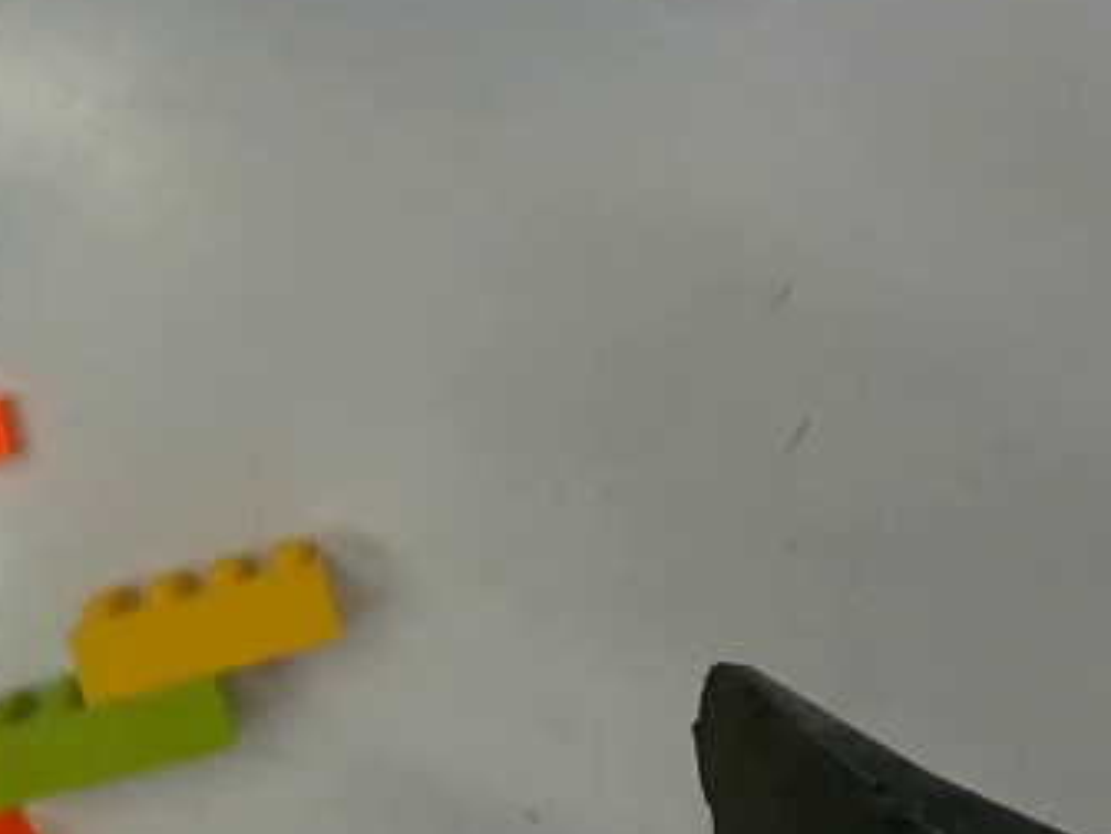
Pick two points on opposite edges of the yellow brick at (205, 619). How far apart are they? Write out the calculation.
Physical span ≈ 6.3 cm
Edge pixels: (75, 654), (327, 588)
Span in the image = √((327 − 75)² + (654 − 588)²) = 260 px
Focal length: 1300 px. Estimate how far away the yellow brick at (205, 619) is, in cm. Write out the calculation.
Depth = focal length × physical span / span in the image = 1300 × 6.3 / 260 = 31.5 cm
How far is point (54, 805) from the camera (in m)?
0.346
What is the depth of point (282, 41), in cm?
32.8
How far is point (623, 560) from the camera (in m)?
0.344
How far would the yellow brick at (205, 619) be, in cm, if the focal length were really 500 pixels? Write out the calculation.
Depth = focal length × physical span / span in the image = 500 × 6.3 / 260 = 12.1 cm
